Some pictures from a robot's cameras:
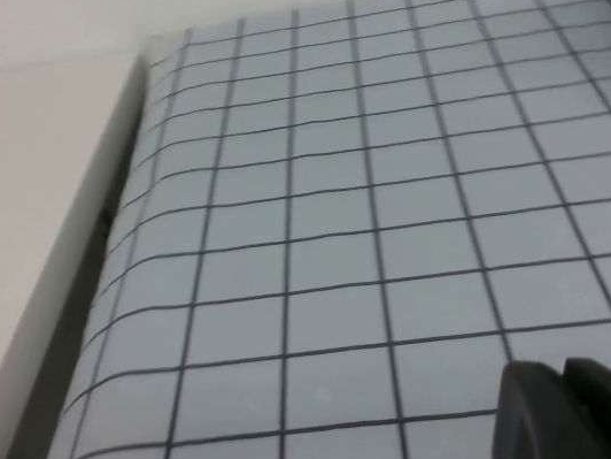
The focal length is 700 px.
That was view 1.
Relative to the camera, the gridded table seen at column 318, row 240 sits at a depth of 373 mm.
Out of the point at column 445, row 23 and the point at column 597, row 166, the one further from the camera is the point at column 445, row 23.
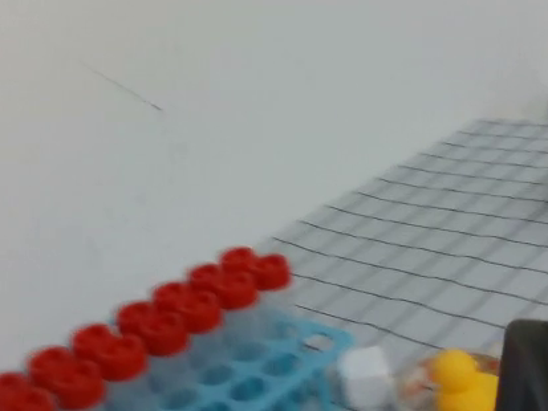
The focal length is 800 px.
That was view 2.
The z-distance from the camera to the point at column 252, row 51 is 866 mm.
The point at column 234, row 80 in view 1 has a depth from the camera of 545 mm.
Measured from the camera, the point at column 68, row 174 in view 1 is 500 mm away.
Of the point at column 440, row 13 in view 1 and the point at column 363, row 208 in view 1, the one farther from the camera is the point at column 440, row 13 in view 1.
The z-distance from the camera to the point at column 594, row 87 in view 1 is 447 mm.
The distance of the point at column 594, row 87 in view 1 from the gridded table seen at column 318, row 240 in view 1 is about 211 mm.
